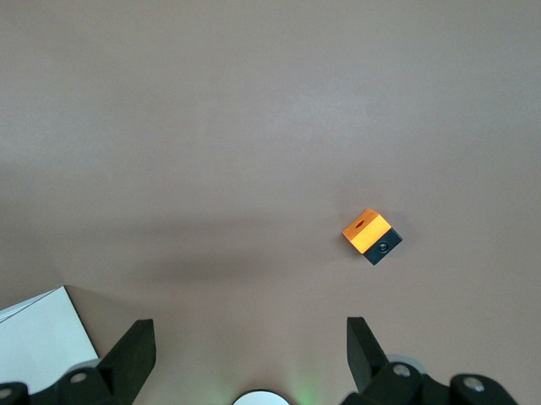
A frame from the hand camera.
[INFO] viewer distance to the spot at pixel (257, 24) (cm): 59
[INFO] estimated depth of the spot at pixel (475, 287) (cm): 66
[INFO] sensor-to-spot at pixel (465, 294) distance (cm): 66
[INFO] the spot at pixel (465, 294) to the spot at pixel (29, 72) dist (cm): 96
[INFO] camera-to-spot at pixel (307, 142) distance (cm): 62
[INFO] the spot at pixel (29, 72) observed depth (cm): 61
